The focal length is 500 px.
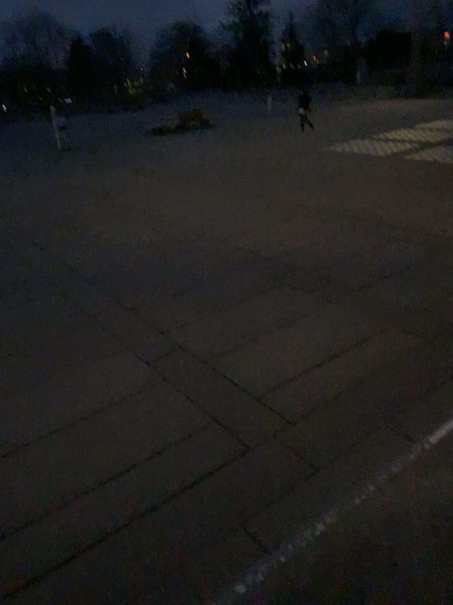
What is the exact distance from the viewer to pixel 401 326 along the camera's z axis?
16.1 ft

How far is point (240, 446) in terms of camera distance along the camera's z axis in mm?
3555

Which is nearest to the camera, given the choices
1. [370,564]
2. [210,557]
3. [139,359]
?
[370,564]

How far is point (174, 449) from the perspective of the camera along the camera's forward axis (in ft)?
11.7

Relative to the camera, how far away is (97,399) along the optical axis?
418 cm

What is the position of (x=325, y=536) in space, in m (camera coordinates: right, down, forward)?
(0.52, 1.25, 2.62)

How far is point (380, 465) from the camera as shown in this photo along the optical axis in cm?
319

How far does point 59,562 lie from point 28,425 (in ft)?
4.60

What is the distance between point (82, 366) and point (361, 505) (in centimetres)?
284

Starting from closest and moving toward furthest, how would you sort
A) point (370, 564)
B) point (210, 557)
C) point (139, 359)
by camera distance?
point (370, 564) → point (210, 557) → point (139, 359)

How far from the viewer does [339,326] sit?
491 centimetres

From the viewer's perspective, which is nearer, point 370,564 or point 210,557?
point 370,564

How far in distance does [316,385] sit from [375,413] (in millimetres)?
554

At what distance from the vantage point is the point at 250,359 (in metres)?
4.54

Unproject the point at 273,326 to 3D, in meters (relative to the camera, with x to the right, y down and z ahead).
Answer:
(0.47, 0.30, 4.94)

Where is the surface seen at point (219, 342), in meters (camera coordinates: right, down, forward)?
(-0.06, 0.44, 4.78)

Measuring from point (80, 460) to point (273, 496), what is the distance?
139 cm

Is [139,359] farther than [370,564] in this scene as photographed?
Yes

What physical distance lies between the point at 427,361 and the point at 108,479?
2.77 metres

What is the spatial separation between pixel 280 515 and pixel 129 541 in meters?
0.88

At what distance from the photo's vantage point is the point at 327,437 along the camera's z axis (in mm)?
3555

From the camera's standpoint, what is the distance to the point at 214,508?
3.06 metres
